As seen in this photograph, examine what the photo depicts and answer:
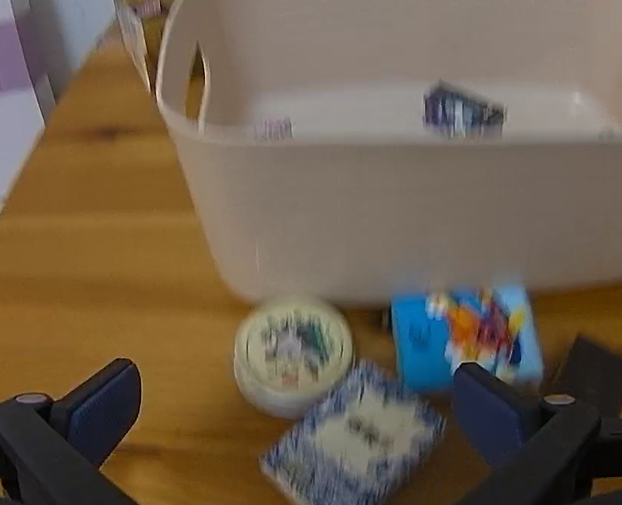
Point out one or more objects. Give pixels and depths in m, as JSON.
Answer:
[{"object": "wooden table", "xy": [87, 224], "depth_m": 0.331}, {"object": "dark flat box", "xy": [595, 372], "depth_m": 0.217}, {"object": "round tin", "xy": [294, 353], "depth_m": 0.244}, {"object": "blue-and-white patterned box", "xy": [352, 450], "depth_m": 0.212}, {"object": "beige basket", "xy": [471, 194], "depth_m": 0.203}, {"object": "small dark packet", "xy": [464, 108], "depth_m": 0.348}]

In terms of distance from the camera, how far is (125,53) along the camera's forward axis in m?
0.474

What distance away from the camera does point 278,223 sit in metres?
0.219

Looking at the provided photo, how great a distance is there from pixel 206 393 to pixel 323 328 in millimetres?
63

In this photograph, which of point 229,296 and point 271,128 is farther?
point 271,128

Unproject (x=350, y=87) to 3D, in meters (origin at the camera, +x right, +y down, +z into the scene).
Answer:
(0.029, -0.116, 0.386)

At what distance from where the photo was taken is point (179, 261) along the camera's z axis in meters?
0.309

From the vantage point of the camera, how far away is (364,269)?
24.2 centimetres

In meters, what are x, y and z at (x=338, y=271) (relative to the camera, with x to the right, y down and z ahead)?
(0.012, 0.008, 0.244)

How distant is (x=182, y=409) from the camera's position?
0.820 feet

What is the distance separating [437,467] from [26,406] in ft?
0.601

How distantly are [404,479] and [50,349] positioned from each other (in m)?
0.189

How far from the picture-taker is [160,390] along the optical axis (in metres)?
0.256

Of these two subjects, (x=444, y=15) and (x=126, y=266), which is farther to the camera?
(x=444, y=15)

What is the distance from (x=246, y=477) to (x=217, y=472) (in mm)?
13

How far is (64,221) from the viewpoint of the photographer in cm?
33.4

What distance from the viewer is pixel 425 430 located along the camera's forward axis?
0.216m

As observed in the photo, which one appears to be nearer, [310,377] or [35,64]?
[310,377]
